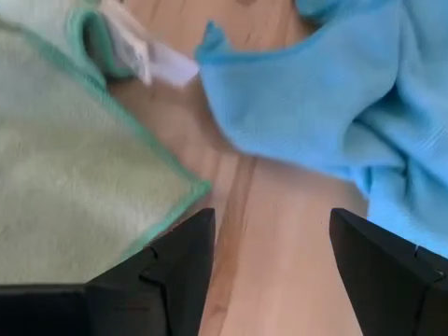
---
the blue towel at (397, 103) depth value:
16.7 centimeters
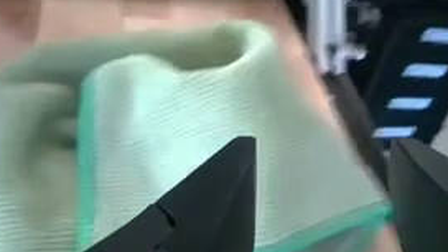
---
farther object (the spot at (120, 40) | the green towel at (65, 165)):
the spot at (120, 40)
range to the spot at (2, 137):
20.2 centimeters
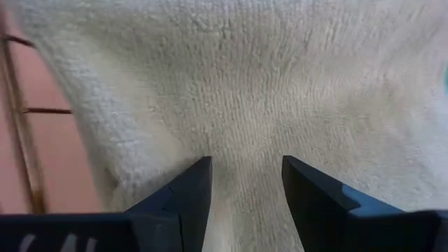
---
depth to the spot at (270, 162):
13.6 centimeters
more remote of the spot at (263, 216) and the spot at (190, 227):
the spot at (263, 216)
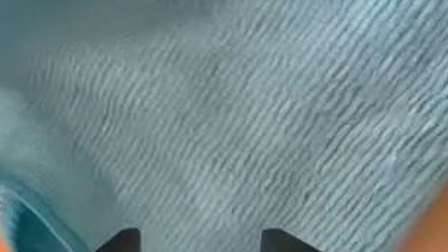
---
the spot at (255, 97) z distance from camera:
12.2 centimeters
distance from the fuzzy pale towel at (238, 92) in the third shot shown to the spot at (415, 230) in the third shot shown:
9.7 centimeters
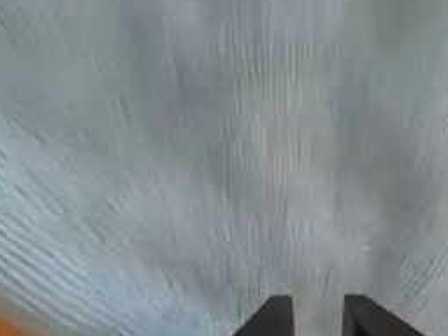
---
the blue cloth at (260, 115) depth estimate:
12.7 centimeters
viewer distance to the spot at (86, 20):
12.5 centimeters
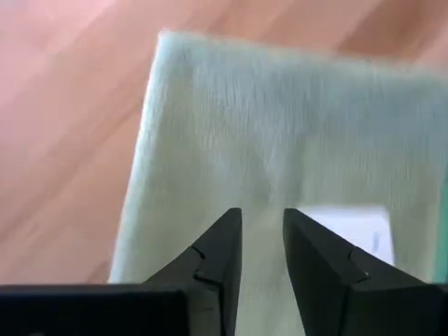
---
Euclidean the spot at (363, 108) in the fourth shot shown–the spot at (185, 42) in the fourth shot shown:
4.7 centimeters
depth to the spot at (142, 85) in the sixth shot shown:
19.9 centimeters
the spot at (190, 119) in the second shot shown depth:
20.1 centimeters
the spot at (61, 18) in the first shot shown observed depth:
14.5 centimeters
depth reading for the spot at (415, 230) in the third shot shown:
3.9 centimeters
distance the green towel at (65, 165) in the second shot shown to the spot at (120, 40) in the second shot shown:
6.9 centimeters
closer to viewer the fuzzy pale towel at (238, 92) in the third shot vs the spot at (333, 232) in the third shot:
the spot at (333, 232) in the third shot
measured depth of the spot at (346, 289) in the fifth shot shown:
13.1 centimeters
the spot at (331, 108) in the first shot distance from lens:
15.2 centimeters
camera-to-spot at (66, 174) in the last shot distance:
19.2 centimeters
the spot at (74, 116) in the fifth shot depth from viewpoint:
12.7 centimeters
